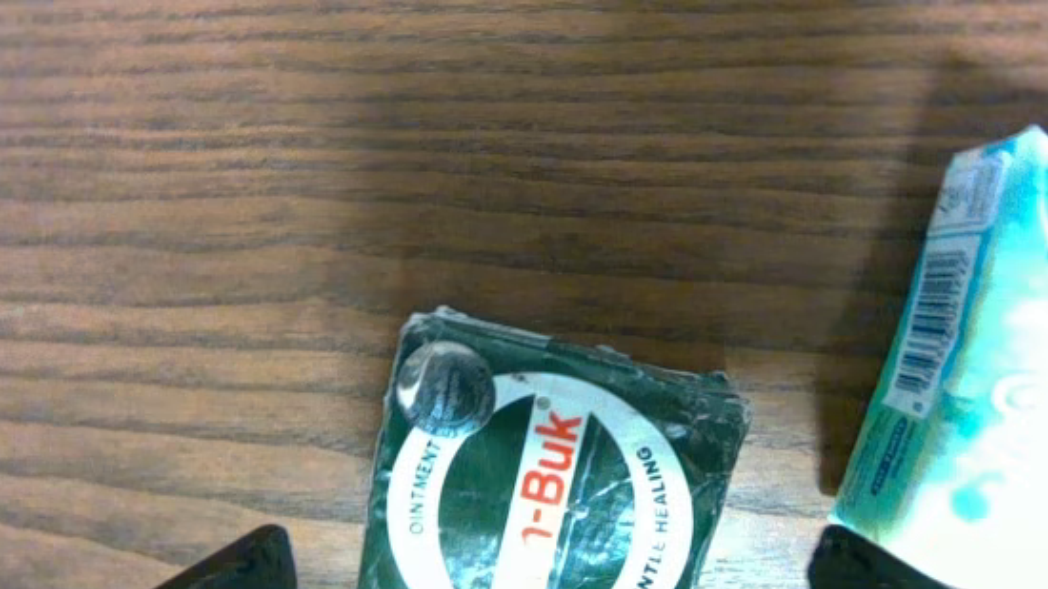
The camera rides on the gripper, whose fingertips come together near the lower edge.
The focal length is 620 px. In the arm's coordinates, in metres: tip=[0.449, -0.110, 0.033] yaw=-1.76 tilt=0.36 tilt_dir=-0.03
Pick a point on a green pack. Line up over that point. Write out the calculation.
Green pack: at (555, 448)
Where the gripper would land: (545, 523)
Gap right in the picture ~ 0.001 m
Gap up in the picture ~ 0.015 m
Picture right, in the arm's axes = (cos(yaw), sin(yaw)) = (cos(-1.76), sin(-1.76)) = (-0.188, -0.982)
Picture up, in the arm's axes = (-sin(yaw), cos(yaw)) = (0.982, -0.188)
Move = gap right * picture right + gap up * picture up = 0.001 * (-0.188, -0.982) + 0.015 * (0.982, -0.188) = (0.015, -0.004) m
Target = tip + move = (0.449, -0.110) + (0.015, -0.004) = (0.464, -0.114) m
Length of the move = sqrt(0.015**2 + (-0.004)**2) = 0.016 m
Lined up before the move (within 0.02 m)? 0.016 < 0.02, so yes
